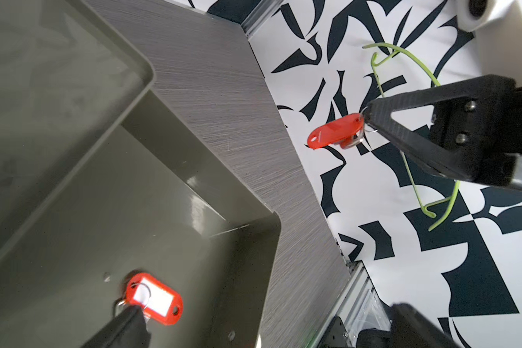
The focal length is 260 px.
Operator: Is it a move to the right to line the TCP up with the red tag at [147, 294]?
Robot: No.
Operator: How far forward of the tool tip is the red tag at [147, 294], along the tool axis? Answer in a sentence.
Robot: Along where the gripper points, the separation between its tips and the red tag at [147, 294] is 66mm.
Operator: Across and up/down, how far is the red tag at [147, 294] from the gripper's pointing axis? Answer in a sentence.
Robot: In the end effector's frame, pointing the fingers straight at the red tag at [147, 294] calls for a shift of 84mm left and 67mm down.
